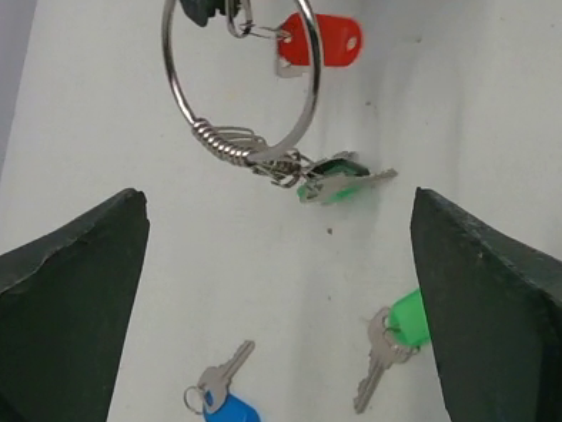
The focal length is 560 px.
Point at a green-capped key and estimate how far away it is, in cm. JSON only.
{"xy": [408, 324], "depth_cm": 25.8}
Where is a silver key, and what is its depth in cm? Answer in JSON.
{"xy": [214, 381], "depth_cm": 33.5}
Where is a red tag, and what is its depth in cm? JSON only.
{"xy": [341, 32], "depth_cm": 21.3}
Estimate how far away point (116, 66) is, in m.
0.50
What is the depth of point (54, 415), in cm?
9.1
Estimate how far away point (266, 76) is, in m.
0.37
